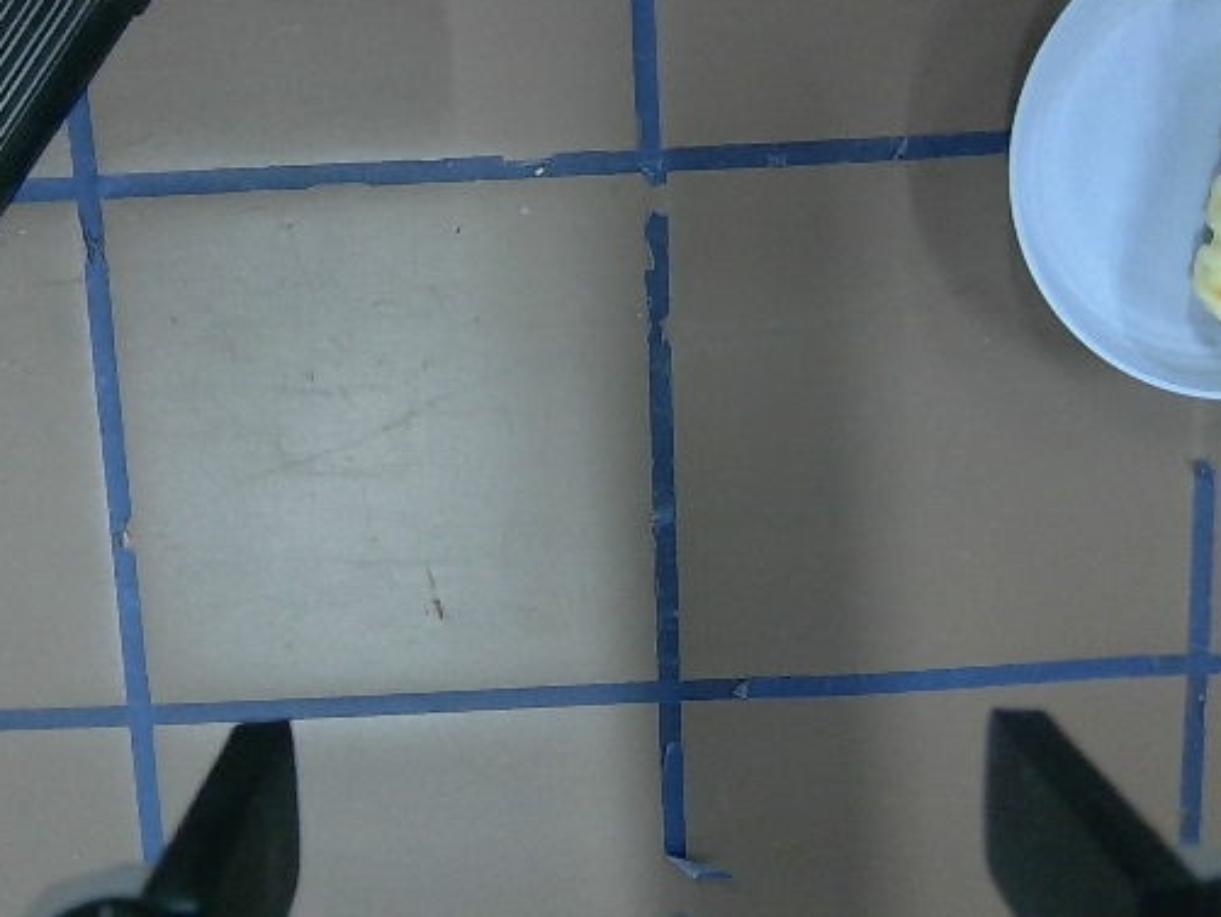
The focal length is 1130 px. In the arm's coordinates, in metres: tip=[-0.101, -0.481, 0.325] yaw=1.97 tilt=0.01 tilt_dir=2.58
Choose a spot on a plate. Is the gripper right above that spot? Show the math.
Plate: at (1134, 83)
Spot straight below the gripper: (569, 389)
Error right in the image ≈ 0.239 m
Error up in the image ≈ 0.126 m
Image right, in the arm's axes = (cos(yaw), sin(yaw)) = (cos(1.97), sin(1.97)) = (-0.389, 0.921)
Image up, in the arm's axes = (-sin(yaw), cos(yaw)) = (-0.921, -0.389)
Move = error right * image right + error up * image up = 0.239 * (-0.389, 0.921) + 0.126 * (-0.921, -0.389) = (-0.209, 0.171) m
New position = tip + move = (-0.101, -0.481) + (-0.209, 0.171) = (-0.310, -0.310) m
Length of the move = sqrt((-0.209)^2 + 0.171^2) = 0.270 m
Lined up (within 0.02 m)? 0.270 >= 0.02, so no
